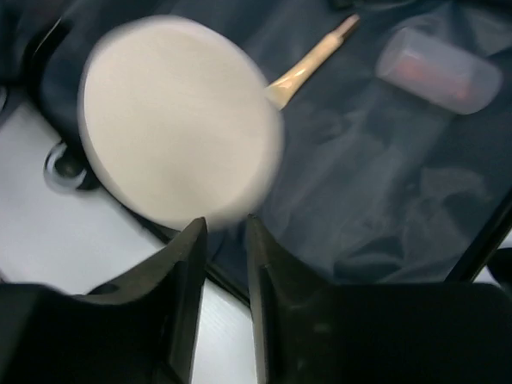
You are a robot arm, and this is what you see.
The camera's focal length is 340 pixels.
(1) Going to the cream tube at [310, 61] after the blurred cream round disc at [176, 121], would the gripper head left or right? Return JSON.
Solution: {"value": "right"}
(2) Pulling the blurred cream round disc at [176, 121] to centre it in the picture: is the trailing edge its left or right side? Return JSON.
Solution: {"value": "left"}
